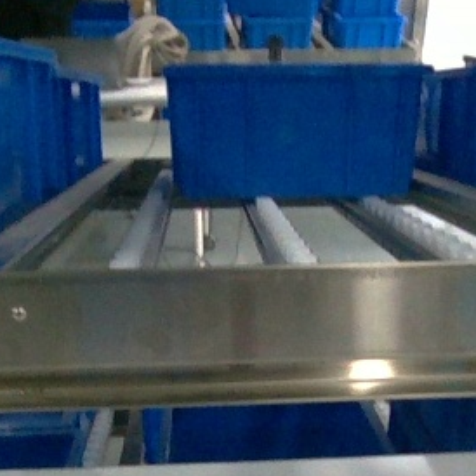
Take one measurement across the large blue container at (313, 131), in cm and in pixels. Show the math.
Actual span ≈ 32.5 cm
Opposite edges: (171, 131), (416, 131)
Span in the image = 416 - 171 = 245 px
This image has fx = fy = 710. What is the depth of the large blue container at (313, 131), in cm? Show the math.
Depth = focal length × actual span / span in the image = 710 × 32.5 / 245 = 94.2 cm
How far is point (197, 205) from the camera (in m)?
0.960
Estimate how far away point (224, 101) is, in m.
0.899
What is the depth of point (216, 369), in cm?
48.0
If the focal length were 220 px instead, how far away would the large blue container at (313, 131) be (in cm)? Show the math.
Depth = focal length × actual span / span in the image = 220 × 32.5 / 245 = 29.2 cm
